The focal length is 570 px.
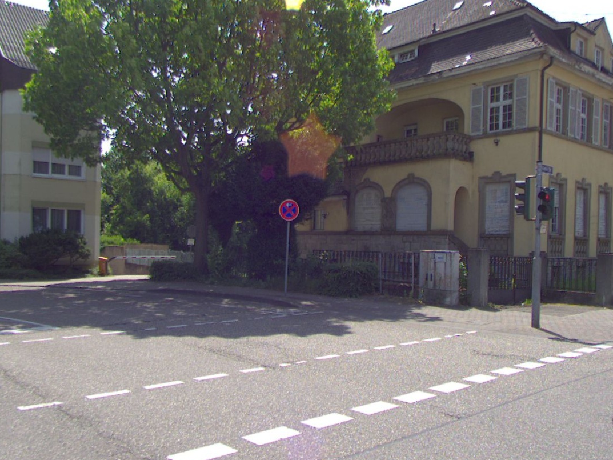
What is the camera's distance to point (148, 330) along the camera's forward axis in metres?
10.9

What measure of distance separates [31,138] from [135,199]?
24.7 meters

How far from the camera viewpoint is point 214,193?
916 inches

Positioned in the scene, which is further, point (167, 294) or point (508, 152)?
point (508, 152)

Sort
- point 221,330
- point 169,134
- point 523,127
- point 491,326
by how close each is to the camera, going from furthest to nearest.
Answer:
point 523,127 → point 169,134 → point 491,326 → point 221,330

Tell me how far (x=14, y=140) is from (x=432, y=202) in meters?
18.9

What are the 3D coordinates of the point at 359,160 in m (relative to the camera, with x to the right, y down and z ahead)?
(2.42, -3.09, 26.74)

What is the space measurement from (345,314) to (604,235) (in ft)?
58.7

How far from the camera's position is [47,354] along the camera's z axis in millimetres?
8184

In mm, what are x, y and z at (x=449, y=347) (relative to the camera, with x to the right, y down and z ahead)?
(2344, 1874, 9512)

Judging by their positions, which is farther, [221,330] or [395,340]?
[221,330]

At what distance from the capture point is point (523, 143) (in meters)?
22.7

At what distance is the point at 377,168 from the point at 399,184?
143 cm

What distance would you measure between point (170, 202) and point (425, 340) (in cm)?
4363

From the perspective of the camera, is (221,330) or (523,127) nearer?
(221,330)

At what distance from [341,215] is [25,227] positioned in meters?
14.9

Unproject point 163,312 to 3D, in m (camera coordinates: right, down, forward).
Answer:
(-3.50, 1.96, 13.57)

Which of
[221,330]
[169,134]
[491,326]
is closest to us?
[221,330]

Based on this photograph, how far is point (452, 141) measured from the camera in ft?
76.3

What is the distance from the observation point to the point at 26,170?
2564cm

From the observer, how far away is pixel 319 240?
2839cm

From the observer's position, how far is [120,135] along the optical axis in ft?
57.8

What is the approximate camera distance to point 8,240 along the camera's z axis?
25371mm
